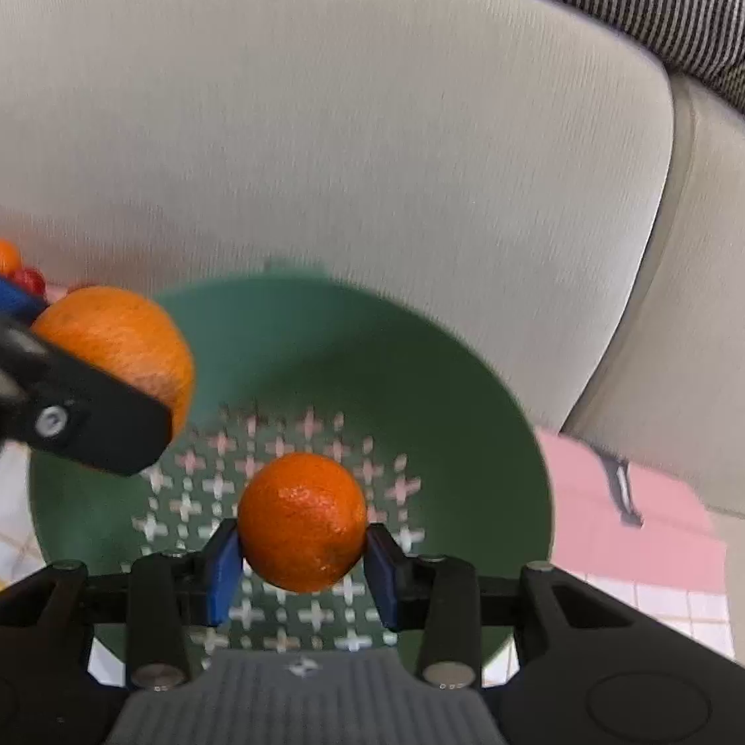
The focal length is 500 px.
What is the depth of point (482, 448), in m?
0.213
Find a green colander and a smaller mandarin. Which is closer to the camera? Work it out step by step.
Green colander: at (303, 363), depth ~ 24.2 cm
Smaller mandarin: at (303, 513), depth ~ 12.1 cm
Depths: 12.1 < 24.2
Answer: smaller mandarin
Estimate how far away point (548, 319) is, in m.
0.256
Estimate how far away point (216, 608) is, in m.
0.095
